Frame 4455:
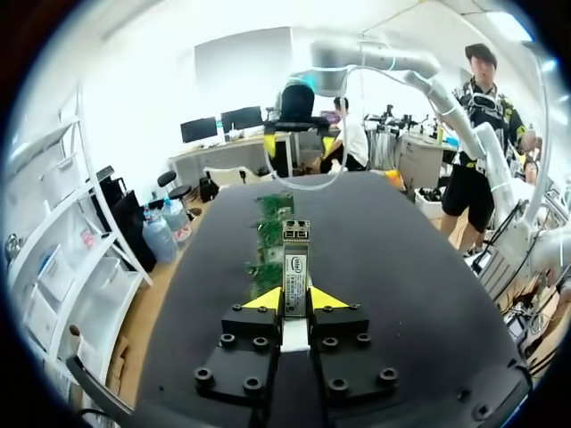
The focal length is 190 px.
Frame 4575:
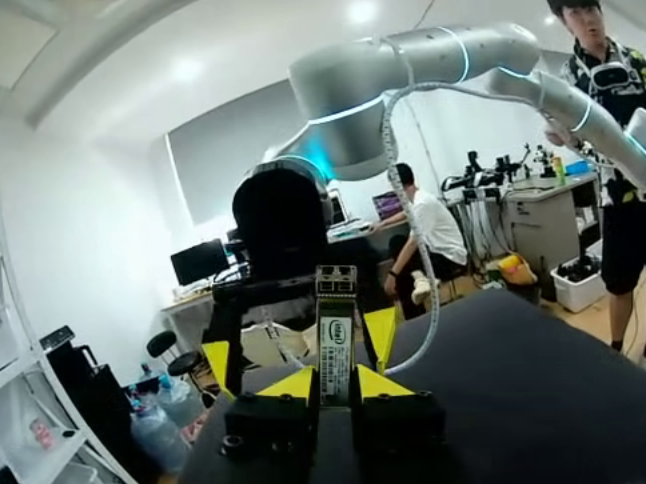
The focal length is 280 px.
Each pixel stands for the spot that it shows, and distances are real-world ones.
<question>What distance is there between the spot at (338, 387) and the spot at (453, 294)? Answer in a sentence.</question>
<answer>The distance of the spot at (338, 387) from the spot at (453, 294) is about 2.33 m.</answer>
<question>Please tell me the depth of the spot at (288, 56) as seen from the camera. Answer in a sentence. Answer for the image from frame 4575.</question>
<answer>The distance between the lens and the spot at (288, 56) is 2.30 m.</answer>
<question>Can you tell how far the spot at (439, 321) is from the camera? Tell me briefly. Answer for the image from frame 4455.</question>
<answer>The spot at (439, 321) is at a depth of 0.21 m.</answer>
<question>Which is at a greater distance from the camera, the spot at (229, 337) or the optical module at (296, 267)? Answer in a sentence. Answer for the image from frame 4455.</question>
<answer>From the camera's viewpoint, the farther of the spot at (229, 337) and the optical module at (296, 267) is the optical module at (296, 267).</answer>
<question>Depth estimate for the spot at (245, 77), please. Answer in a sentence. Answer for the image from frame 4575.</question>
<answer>The spot at (245, 77) appears at a camera distance of 2.42 m.</answer>
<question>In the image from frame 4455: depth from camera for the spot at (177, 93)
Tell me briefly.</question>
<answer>The camera depth at the spot at (177, 93) is 2.12 m.</answer>
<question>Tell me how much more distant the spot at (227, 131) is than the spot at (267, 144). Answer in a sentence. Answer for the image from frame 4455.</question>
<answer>The range offset of the spot at (227, 131) beyond the spot at (267, 144) is 2.15 m.</answer>
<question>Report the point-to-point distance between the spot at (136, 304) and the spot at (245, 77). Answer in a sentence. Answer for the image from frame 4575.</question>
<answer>As the crow flies, the spot at (136, 304) to the spot at (245, 77) is 2.37 m.</answer>
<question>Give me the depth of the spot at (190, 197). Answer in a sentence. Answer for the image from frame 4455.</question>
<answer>The camera sees the spot at (190, 197) at a depth of 2.69 m.</answer>
